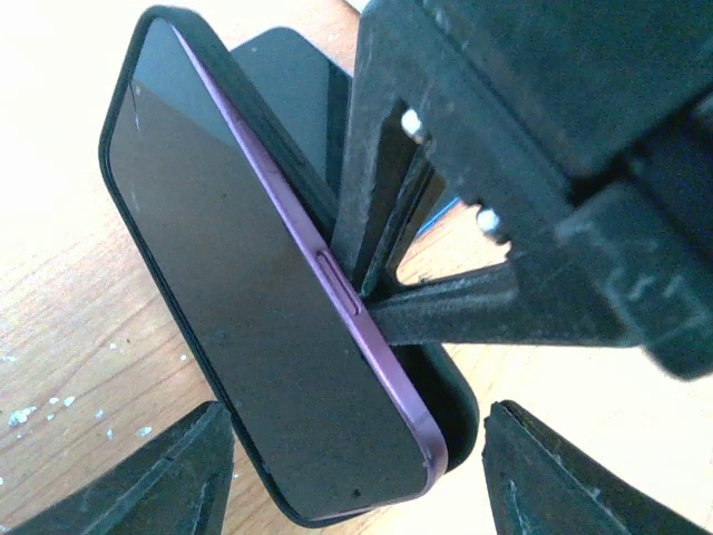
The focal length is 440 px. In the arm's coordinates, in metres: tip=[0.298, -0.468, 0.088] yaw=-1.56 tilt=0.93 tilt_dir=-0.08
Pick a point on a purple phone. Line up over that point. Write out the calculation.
Purple phone: at (340, 435)
Spot straight below the gripper: (353, 435)
Error right in the image ≈ -0.002 m
Error up in the image ≈ 0.001 m
Image right, in the arm's axes = (cos(yaw), sin(yaw)) = (cos(-1.56), sin(-1.56)) = (0.011, -1.000)
Image up, in the arm's axes = (-sin(yaw), cos(yaw)) = (1.000, 0.011)
Move = error right × image right + error up × image up = -0.002 × (0.011, -1.000) + 0.001 × (1.000, 0.011) = (0.001, 0.002) m
Goal = tip + move = (0.298, -0.468) + (0.001, 0.002) = (0.299, -0.466) m
Length of the move = √(0.001² + 0.002²) = 0.002 m
Lined up before moving (within 0.02 m)? 0.002 < 0.02, so yes
